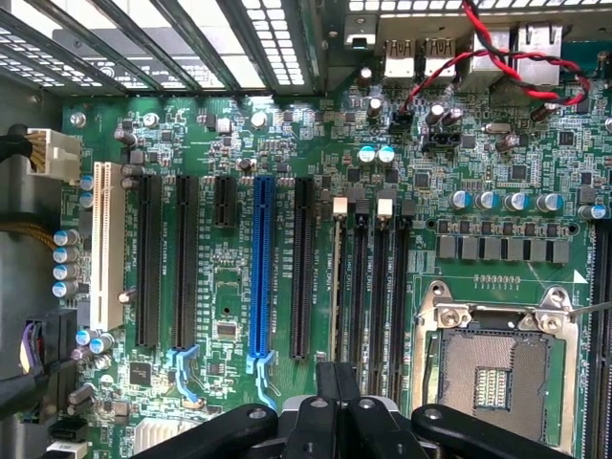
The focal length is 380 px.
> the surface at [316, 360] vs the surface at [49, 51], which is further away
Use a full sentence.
From the camera's viewpoint, the farther of the surface at [316, 360] and the surface at [49, 51] is the surface at [316, 360].
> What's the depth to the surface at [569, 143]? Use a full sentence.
The surface at [569, 143] lies at roughly 178 mm from the camera.
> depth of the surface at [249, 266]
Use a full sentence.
The photo places the surface at [249, 266] at a depth of 197 mm.
